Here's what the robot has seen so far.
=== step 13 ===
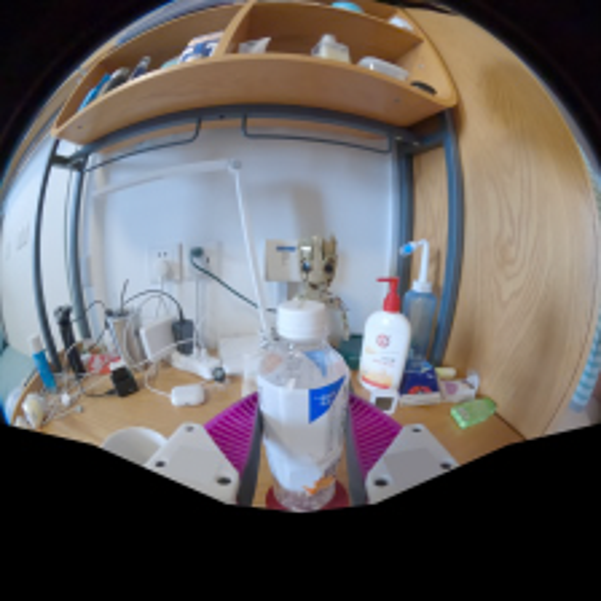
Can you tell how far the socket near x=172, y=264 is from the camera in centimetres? Around 45.3cm
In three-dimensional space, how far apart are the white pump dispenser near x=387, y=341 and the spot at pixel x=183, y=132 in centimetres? Around 58.6cm
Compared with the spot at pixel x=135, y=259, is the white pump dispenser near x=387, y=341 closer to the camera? Yes
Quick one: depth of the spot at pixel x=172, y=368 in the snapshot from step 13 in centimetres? Around 40.3cm
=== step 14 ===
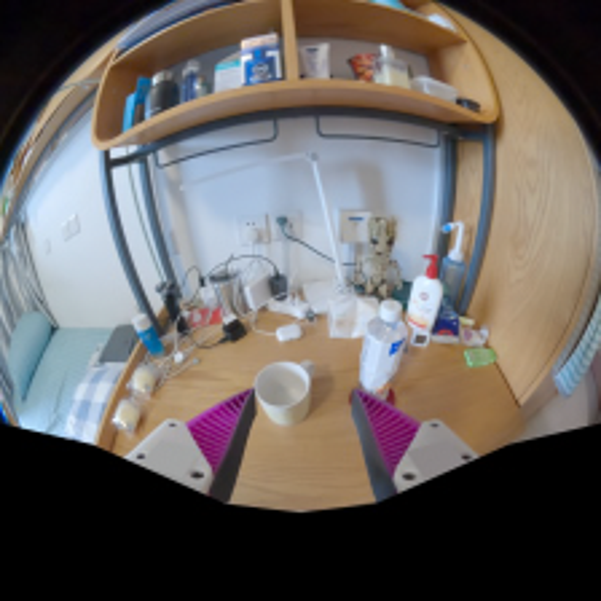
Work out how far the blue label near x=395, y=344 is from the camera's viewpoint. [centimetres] Around 29.4cm
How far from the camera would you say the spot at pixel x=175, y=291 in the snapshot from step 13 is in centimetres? Around 47.3cm
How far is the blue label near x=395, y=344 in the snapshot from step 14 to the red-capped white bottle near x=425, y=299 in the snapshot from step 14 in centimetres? Around 23.5cm
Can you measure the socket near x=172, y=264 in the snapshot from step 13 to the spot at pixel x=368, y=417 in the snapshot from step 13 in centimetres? Around 48.8cm
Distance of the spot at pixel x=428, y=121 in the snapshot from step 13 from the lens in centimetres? Around 33.4cm
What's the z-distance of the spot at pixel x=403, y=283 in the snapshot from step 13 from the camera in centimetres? Around 53.8cm
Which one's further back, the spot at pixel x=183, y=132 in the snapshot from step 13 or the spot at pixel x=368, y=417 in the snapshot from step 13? The spot at pixel x=183, y=132 in the snapshot from step 13
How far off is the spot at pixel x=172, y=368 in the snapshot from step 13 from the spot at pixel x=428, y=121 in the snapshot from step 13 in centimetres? Around 74.9cm
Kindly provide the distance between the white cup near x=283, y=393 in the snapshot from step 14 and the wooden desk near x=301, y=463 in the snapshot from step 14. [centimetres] Around 13.5cm
